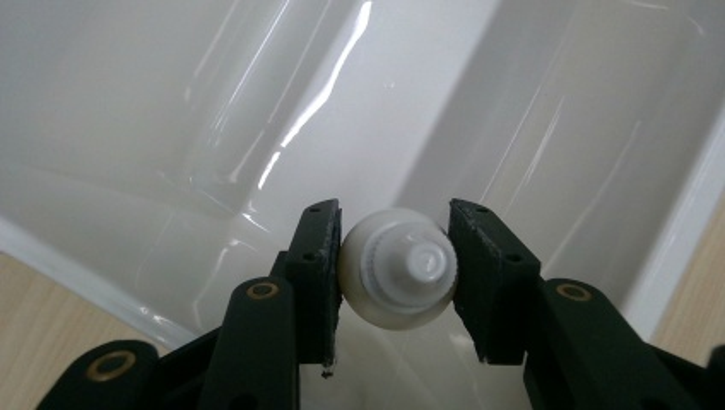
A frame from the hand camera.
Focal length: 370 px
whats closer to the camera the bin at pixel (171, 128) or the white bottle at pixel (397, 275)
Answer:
The white bottle.
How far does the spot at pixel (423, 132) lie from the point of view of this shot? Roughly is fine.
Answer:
21 cm.
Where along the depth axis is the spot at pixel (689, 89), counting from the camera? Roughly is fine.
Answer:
20 cm.
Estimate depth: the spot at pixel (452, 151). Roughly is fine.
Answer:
20 cm.
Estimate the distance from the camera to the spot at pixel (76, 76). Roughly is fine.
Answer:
22 cm.
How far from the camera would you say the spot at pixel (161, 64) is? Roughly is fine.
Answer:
21 cm.
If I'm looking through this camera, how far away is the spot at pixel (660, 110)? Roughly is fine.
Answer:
20 cm.
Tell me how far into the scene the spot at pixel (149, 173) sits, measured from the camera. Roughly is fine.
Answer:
21 cm.
